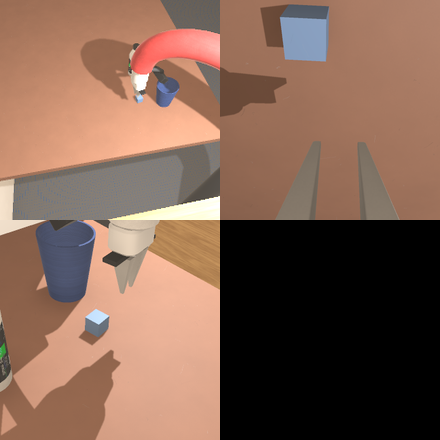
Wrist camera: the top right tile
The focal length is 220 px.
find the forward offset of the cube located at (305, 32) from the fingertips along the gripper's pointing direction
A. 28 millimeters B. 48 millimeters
B
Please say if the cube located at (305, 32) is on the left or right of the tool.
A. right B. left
B
